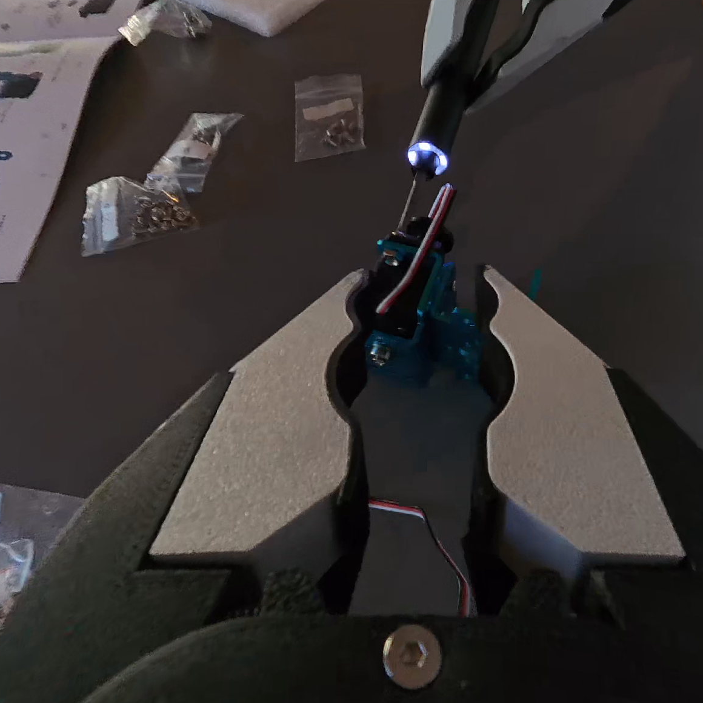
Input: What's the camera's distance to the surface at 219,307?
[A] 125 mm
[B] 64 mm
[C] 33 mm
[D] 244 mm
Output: [D]
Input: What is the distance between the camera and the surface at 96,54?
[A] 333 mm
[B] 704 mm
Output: [A]
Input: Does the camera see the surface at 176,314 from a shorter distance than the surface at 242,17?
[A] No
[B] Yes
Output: [B]
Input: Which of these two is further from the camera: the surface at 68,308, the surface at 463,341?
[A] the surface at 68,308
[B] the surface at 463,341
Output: [A]
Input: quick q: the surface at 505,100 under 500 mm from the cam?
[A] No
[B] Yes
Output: [B]
